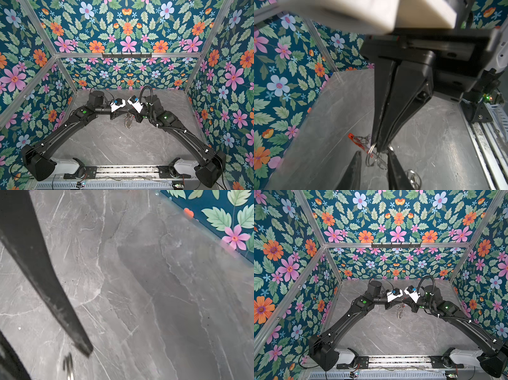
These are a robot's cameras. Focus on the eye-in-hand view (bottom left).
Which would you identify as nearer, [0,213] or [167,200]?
[0,213]

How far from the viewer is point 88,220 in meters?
0.582

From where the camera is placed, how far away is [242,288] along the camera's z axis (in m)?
0.536

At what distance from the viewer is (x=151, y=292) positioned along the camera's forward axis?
49.5 centimetres

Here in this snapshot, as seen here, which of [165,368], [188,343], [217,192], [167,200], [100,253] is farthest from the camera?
[167,200]

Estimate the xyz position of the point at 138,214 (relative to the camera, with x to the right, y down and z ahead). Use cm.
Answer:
(2.6, -17.4, 62.1)

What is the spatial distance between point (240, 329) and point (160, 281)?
15.7cm

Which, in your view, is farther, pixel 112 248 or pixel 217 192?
pixel 217 192

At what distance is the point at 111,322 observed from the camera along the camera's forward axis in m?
0.443

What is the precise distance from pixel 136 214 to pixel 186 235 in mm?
130

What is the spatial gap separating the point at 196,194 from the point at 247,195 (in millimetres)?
119

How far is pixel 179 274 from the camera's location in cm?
53.1

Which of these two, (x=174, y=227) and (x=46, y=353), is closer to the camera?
(x=46, y=353)

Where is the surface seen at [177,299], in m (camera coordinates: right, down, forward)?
(0.093, 0.025, 0.497)

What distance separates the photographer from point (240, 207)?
56.9 cm

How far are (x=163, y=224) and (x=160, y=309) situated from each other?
0.232 metres

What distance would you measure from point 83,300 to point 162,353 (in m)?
0.166

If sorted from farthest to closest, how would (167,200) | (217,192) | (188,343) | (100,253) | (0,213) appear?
(167,200), (217,192), (100,253), (188,343), (0,213)

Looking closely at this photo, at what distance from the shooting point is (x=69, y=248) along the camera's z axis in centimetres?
52.2

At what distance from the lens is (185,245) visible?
582 mm

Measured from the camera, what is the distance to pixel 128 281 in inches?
19.72

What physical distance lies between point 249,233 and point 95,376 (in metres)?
0.444

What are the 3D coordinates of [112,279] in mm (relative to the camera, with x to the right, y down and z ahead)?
(-32, -11, 496)
